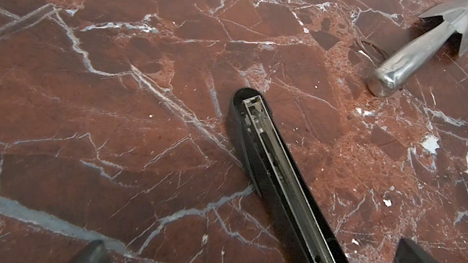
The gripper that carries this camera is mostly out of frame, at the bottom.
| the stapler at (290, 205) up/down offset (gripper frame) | down 5 cm |
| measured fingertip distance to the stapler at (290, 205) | 8 cm |
